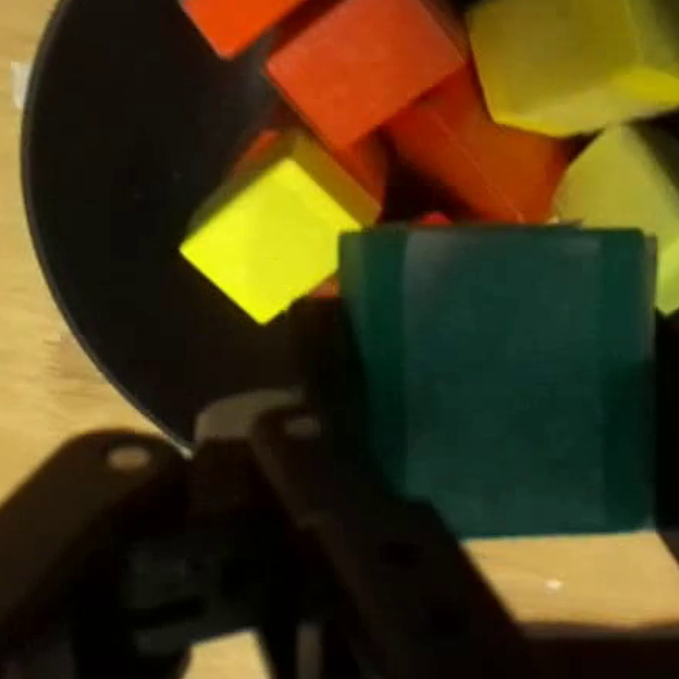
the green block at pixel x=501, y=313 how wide 3.6 centimeters
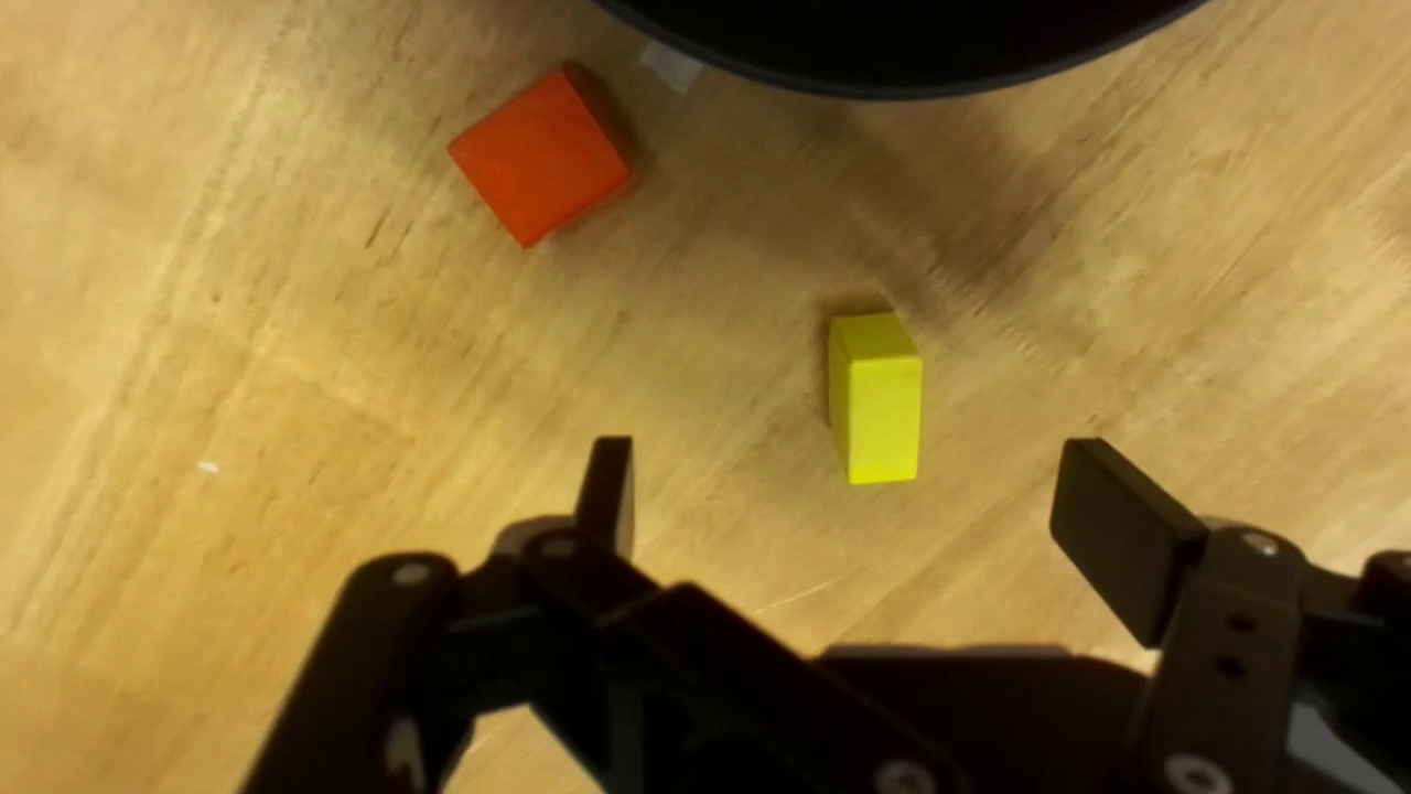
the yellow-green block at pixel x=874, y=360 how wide 2.4 centimeters
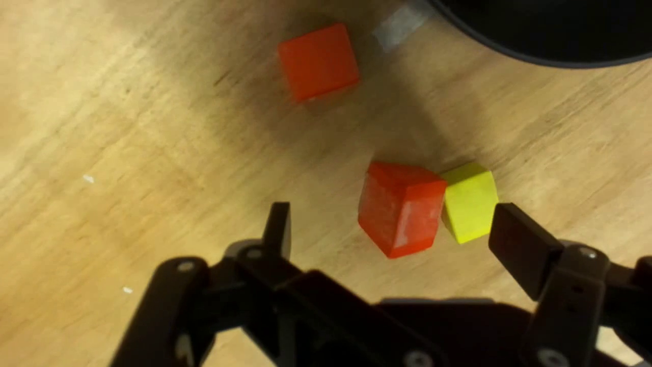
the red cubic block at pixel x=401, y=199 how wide 4.4 centimeters
